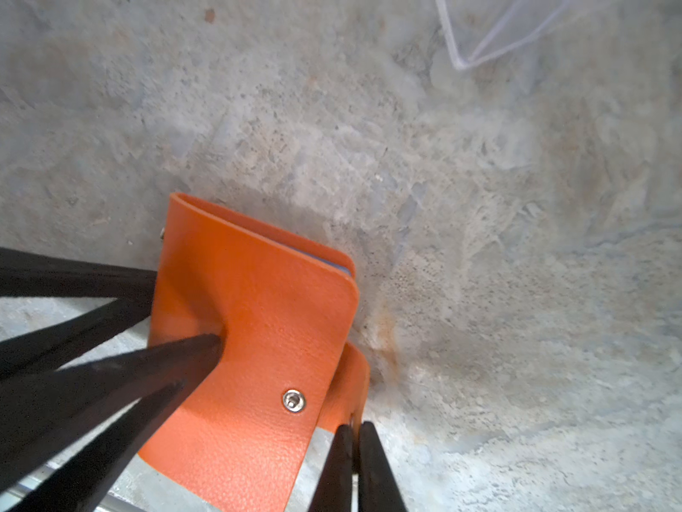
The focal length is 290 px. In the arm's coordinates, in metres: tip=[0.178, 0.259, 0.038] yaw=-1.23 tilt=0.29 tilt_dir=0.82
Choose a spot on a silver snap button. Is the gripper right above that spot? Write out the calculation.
Silver snap button: pixel (293, 400)
Where the gripper would land: (356, 388)
Gap right in the picture ~ -0.020 m
Gap up in the picture ~ 0.008 m, after correcting for the viewing angle (in raw pixels, the point is below the landing spot)
Picture right, in the arm's axes = (cos(yaw), sin(yaw)) = (cos(-1.23), sin(-1.23)) = (0.334, -0.942)
Picture up, in the arm's axes = (-sin(yaw), cos(yaw)) = (0.942, 0.334)
Move = gap right * picture right + gap up * picture up = -0.020 * (0.334, -0.942) + 0.008 * (0.942, 0.334) = (0.001, 0.022) m
New position = tip + move = (0.178, 0.259) + (0.001, 0.022) = (0.179, 0.281) m
Distance to move = sqrt(0.001**2 + 0.022**2) = 0.022 m
Lined up (within 0.02 m)? 0.022 >= 0.02, so no
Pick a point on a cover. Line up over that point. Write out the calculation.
Cover: pixel (256, 310)
Where the gripper would land: (356, 388)
Gap right in the picture ~ -0.032 m
Gap up in the picture ~ 0.039 m
Picture right, in the arm's axes = (cos(yaw), sin(yaw)) = (cos(-1.23), sin(-1.23)) = (0.334, -0.942)
Picture up, in the arm's axes = (-sin(yaw), cos(yaw)) = (0.942, 0.334)
Move = gap right * picture right + gap up * picture up = -0.032 * (0.334, -0.942) + 0.039 * (0.942, 0.334) = (0.026, 0.043) m
New position = tip + move = (0.178, 0.259) + (0.026, 0.043) = (0.204, 0.302) m
Distance to move = sqrt(0.026**2 + 0.043**2) = 0.050 m
Lined up before the move (within 0.02 m)? 0.050 >= 0.02, so no
